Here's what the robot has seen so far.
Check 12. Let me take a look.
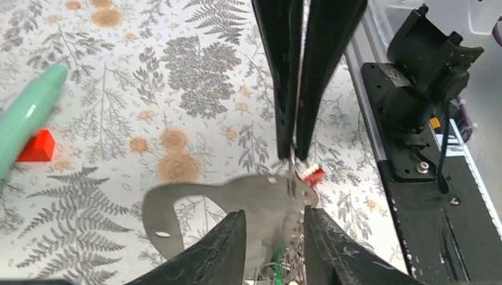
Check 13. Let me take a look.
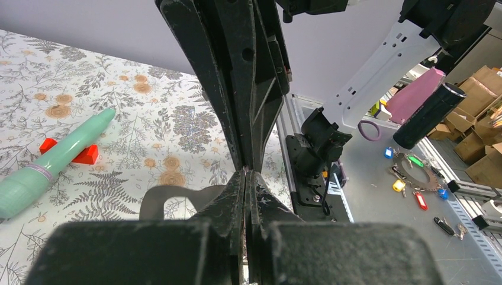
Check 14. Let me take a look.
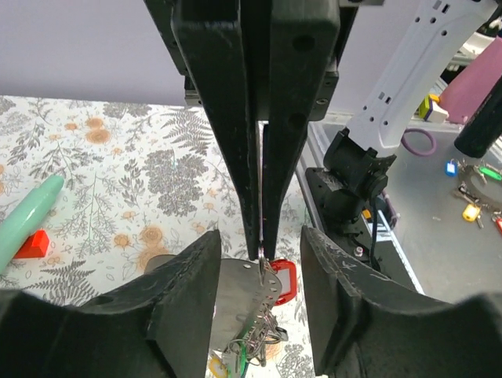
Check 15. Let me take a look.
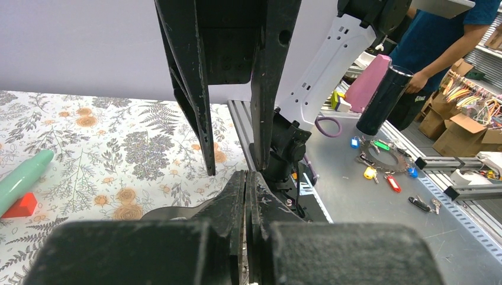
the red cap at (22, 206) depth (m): 0.366
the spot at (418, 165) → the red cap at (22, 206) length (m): 0.892
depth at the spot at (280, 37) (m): 0.145
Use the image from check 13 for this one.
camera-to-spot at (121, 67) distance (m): 0.645
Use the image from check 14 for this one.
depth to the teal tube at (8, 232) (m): 0.404
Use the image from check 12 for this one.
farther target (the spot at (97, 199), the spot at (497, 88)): spot at (497, 88)
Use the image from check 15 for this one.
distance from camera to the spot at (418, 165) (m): 0.730
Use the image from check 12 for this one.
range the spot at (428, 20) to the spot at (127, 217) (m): 0.366
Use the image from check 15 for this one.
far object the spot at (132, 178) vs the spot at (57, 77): spot at (57, 77)
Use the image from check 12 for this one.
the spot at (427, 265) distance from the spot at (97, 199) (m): 0.349
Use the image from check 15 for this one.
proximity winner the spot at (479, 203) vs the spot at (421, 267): spot at (421, 267)
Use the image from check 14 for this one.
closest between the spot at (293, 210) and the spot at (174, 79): spot at (293, 210)
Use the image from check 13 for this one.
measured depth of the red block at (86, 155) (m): 0.419
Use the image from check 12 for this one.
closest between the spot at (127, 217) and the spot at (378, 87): spot at (127, 217)
